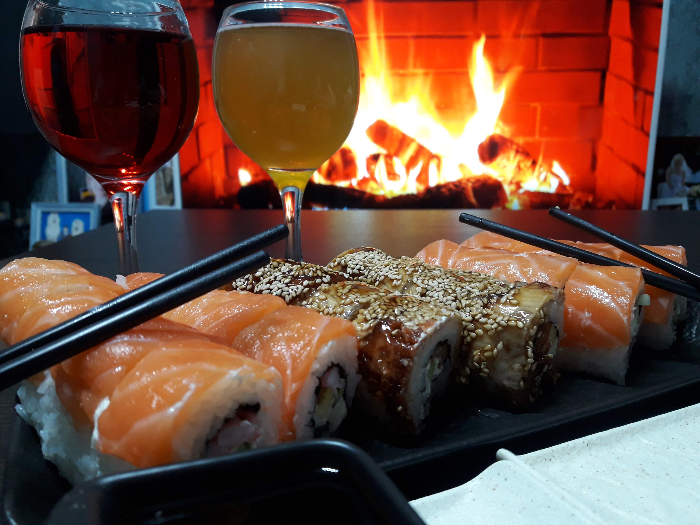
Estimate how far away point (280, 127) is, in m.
0.275
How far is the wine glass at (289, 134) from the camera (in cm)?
31.3
